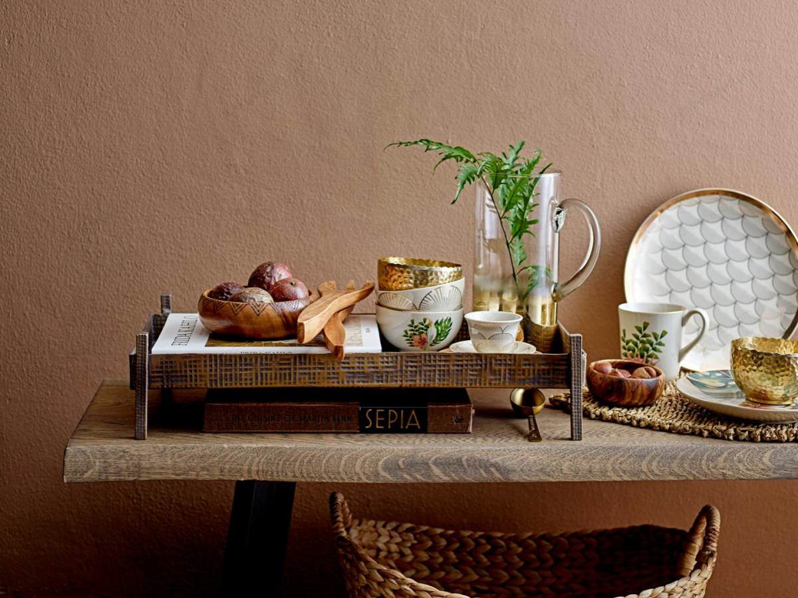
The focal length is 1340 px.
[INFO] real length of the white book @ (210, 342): 0.30 m.
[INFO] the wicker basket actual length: 0.58 m.
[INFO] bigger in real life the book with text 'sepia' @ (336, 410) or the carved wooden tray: The carved wooden tray.
